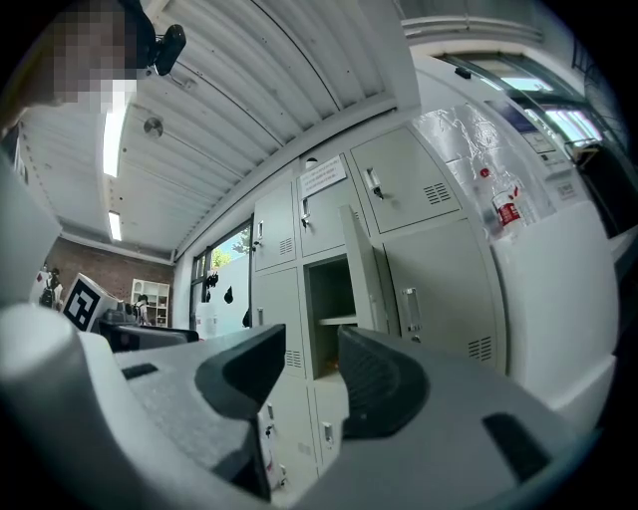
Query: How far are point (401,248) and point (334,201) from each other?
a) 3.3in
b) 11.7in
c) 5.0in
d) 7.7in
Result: b
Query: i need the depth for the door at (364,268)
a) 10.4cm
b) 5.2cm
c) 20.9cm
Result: c
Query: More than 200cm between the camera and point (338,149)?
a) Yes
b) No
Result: b
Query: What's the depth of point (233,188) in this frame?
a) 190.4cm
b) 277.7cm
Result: a
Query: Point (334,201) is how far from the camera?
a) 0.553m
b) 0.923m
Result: a
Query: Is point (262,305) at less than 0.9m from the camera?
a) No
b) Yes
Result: b
